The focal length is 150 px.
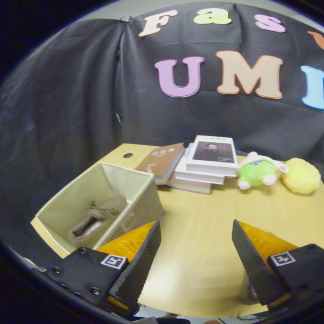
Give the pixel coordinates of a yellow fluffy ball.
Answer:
(301, 175)

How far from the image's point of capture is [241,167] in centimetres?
47.7

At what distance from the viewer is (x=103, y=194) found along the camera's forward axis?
1.473ft

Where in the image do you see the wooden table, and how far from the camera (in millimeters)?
(222,216), 387 millimeters

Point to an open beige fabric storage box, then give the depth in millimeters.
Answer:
(141, 197), 295 millimeters

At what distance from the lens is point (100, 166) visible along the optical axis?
1.404 ft

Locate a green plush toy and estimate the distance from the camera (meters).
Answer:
(257,173), 0.414 meters

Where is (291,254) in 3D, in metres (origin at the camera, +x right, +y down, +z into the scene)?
(0.072, 0.066, 0.045)

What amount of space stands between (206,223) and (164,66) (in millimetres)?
968

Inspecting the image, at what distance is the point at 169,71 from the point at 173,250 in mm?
992

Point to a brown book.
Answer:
(161, 162)

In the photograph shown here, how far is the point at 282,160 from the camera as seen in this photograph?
662mm

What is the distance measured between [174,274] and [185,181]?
341 millimetres

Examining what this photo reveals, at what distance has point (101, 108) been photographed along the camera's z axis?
0.893m

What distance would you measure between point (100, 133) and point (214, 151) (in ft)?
2.579

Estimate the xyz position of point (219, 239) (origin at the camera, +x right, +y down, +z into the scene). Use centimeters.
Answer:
(14.0, 23.9, 32.2)

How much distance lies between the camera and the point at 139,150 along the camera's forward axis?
0.857m

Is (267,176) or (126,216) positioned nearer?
(126,216)

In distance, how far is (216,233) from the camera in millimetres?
340

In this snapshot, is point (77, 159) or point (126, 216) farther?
point (77, 159)

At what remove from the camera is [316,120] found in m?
0.430

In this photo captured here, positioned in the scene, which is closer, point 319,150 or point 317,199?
point 317,199
